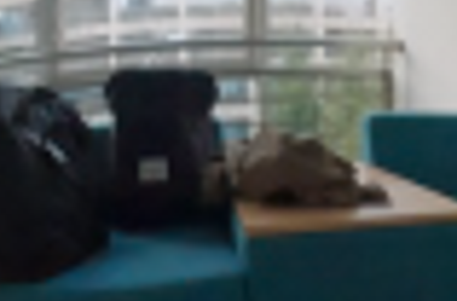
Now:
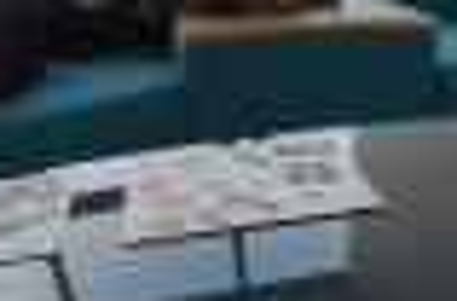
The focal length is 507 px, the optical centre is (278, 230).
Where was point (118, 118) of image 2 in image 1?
[185, 299]
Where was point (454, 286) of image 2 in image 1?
out of view
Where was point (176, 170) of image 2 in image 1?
out of view
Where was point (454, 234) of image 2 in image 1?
out of view
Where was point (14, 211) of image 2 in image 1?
out of view
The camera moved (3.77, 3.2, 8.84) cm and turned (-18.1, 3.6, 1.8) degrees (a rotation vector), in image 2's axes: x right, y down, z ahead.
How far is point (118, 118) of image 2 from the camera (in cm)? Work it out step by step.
Match in image 1: (185, 299)
Lens distortion: too large to triangulate
Estimated depth ≈ 78.5 cm
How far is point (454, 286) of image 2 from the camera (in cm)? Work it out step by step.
Match in image 1: out of view, so can't triangulate
Estimated depth ≈ 32.3 cm
